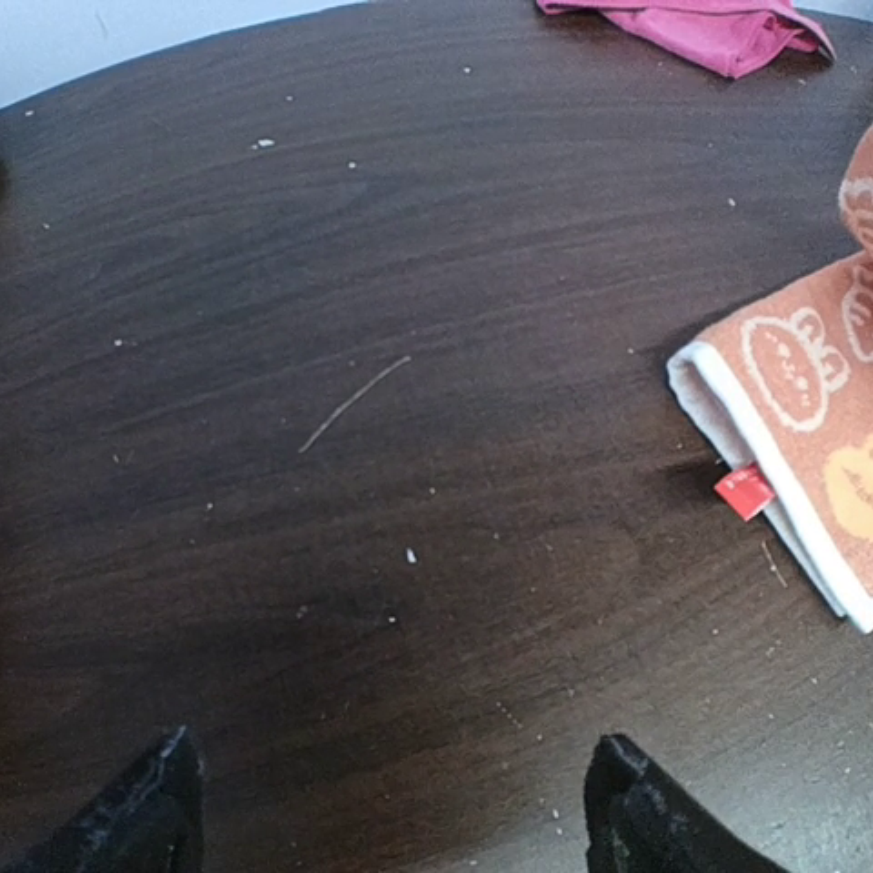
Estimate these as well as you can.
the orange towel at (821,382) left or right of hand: right
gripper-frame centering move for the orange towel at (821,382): 0.175 m right; 0.029 m up
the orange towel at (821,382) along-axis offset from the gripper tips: 0.139 m
